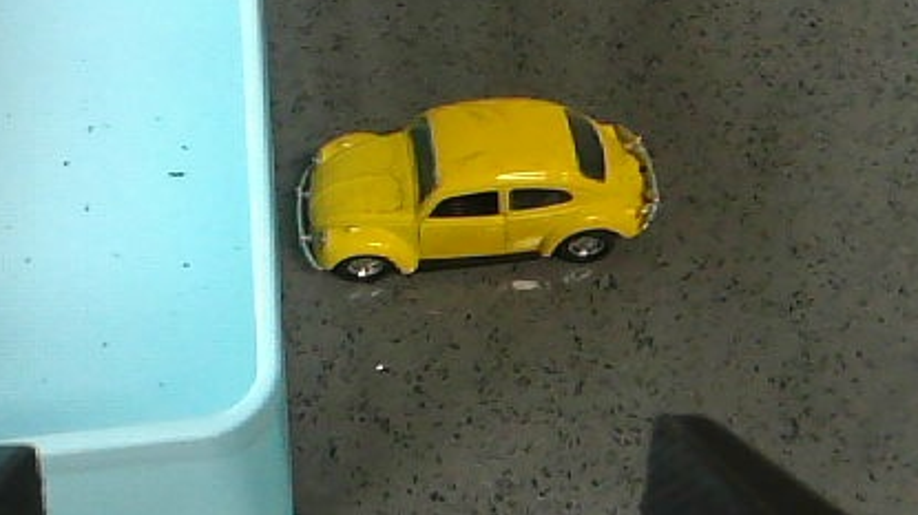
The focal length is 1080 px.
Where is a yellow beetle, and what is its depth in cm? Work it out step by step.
Position in the image: (487, 177)
Endpoints: (469, 102), (482, 256)
Span in pixels = √((482 - 469)² + (256 - 102)²) = 155 px
Actual span ≈ 4.7 cm
Depth = focal length × actual span / span in pixels = 1080 × 4.7 / 155 = 32.7 cm
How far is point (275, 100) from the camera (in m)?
0.387
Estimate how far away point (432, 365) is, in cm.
32.3
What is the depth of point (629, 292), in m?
0.333
